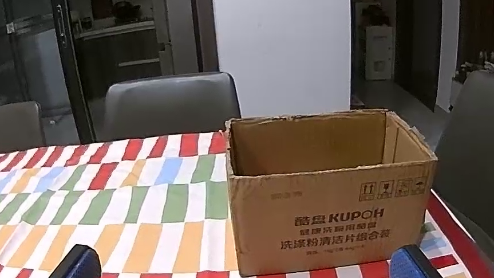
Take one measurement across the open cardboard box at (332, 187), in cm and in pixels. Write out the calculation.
Real size ≈ 20.3 cm
Opposite edges: (327, 113), (339, 267)
Size in pixels = √((339 - 327)² + (267 - 113)²) = 154 px
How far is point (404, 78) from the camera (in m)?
3.29
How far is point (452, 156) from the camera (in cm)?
83.0
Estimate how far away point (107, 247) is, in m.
0.48
